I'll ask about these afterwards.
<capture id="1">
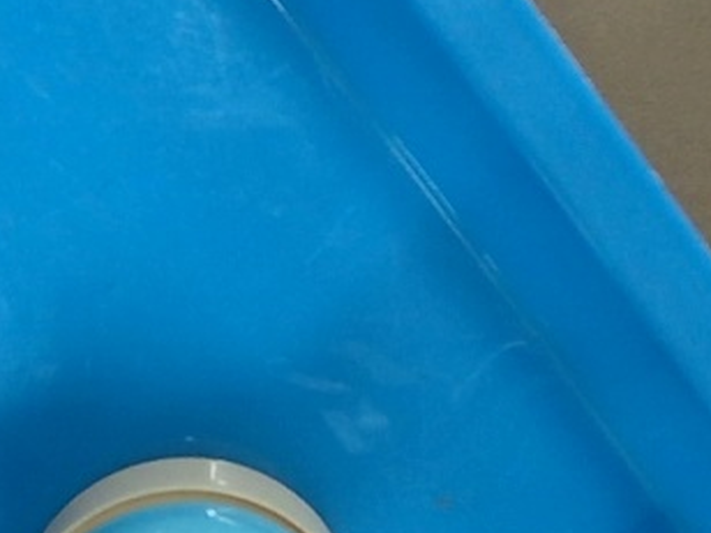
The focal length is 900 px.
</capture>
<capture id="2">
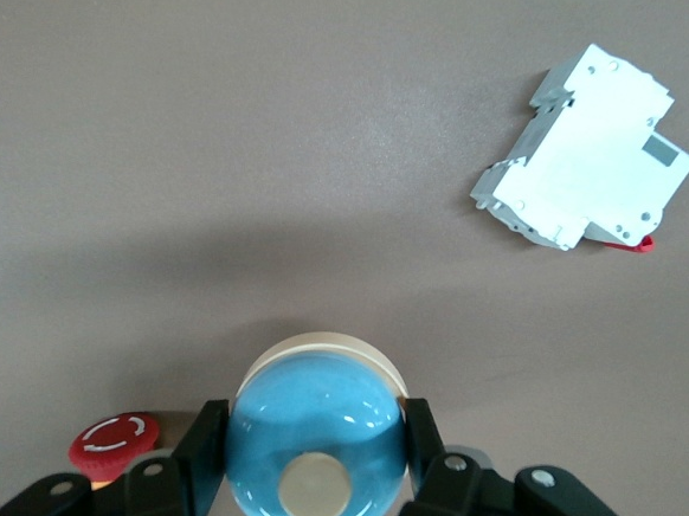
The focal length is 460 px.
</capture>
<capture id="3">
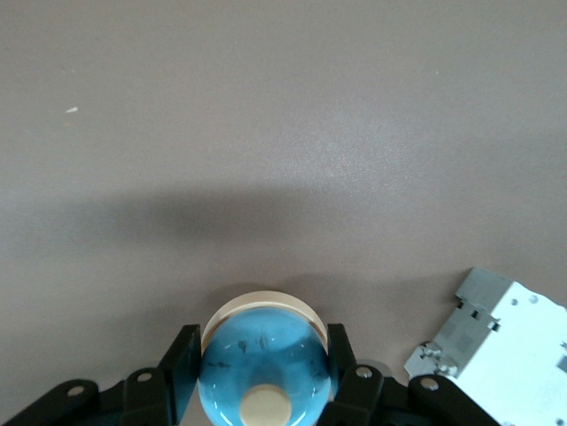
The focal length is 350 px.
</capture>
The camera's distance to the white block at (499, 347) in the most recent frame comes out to 17 centimetres.
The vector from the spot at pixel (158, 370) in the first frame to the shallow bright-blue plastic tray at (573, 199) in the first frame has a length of 8 centimetres.
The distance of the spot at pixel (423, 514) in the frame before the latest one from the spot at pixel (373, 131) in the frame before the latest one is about 17 centimetres.
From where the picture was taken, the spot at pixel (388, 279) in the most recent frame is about 20 centimetres away.
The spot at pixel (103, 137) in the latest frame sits 19 centimetres from the camera.
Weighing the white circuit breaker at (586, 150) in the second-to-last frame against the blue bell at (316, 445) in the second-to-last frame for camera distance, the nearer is the blue bell.
